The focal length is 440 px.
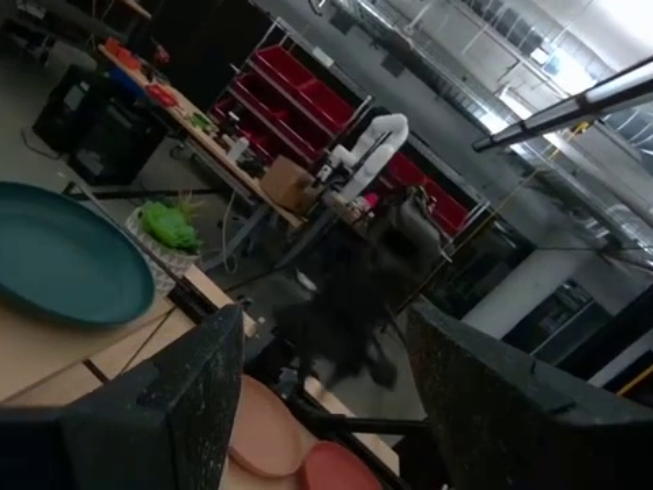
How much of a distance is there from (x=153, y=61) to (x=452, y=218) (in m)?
2.908

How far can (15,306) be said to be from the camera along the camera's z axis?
1.119 ft

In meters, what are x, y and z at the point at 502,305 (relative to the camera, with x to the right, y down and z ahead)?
(1.854, 0.643, 4.809)

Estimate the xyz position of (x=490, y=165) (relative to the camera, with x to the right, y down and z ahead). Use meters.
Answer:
(1.612, -0.788, 4.500)

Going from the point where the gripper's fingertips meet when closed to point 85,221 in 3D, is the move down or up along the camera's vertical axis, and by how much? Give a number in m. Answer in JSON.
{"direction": "up", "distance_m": 0.047}

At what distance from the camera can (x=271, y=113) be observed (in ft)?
12.557

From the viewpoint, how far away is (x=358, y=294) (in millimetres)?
506

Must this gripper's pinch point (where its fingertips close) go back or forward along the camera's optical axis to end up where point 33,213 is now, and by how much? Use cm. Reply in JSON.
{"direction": "forward", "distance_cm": 31.5}

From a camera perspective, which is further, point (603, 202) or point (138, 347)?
point (603, 202)

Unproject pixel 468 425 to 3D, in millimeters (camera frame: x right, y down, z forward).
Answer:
(25, 32, 79)

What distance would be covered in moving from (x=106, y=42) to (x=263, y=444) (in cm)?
296.8

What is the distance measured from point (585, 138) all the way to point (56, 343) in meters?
4.409

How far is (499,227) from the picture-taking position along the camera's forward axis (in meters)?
4.779

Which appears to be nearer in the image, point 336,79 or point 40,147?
point 40,147

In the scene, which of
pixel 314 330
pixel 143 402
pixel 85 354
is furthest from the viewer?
pixel 314 330

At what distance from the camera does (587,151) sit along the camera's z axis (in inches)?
154.00

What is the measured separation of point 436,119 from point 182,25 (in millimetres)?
2516

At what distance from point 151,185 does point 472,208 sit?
114.33 inches

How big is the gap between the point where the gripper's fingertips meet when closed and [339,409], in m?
0.888

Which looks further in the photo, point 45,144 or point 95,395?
point 45,144

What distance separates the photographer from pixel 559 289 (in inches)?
186.47

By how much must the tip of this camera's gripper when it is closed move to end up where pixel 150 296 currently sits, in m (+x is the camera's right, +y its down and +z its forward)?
(-0.184, 0.033, 0.332)

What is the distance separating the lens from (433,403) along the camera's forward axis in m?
0.092

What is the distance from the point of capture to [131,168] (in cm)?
293.1

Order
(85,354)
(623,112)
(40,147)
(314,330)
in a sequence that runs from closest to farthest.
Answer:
(85,354), (314,330), (40,147), (623,112)

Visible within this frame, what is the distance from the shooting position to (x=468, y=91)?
418.7 centimetres

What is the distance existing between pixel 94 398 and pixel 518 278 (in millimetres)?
5140
